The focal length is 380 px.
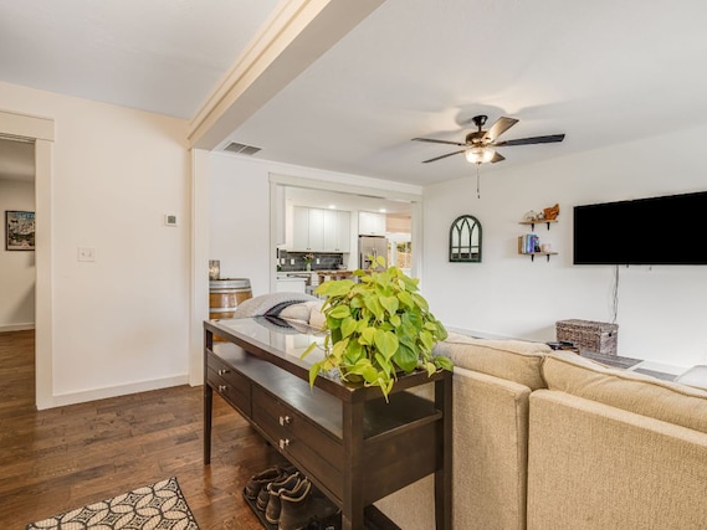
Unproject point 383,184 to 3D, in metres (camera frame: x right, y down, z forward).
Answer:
(0.43, -1.17, 5.47)

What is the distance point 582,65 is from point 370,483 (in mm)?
2617

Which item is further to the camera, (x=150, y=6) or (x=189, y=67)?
(x=189, y=67)

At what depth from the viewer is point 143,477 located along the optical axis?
73.1 inches

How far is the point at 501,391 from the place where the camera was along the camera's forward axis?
112 centimetres

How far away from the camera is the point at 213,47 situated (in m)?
2.13

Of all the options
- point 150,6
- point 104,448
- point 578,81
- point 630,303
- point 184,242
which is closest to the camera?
point 150,6

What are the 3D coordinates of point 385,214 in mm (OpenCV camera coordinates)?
(768, -1227, 9081)

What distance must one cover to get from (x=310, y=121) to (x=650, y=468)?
121 inches

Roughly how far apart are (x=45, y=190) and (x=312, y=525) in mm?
2854

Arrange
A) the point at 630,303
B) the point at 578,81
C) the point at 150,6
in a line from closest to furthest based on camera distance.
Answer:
the point at 150,6 < the point at 578,81 < the point at 630,303

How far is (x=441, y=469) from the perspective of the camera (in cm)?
122

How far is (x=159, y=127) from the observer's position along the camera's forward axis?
10.3ft

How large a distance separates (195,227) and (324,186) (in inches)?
80.0

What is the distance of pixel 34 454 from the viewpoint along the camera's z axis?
2043 mm

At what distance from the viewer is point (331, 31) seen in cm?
164

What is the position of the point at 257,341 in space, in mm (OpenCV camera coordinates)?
(-391, 314, 1520)

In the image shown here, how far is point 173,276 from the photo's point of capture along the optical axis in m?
3.23

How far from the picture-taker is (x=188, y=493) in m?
1.73

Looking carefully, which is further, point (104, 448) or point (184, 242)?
point (184, 242)

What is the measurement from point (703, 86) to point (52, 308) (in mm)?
4899

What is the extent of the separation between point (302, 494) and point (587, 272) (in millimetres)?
3973

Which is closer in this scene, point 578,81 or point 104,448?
point 104,448
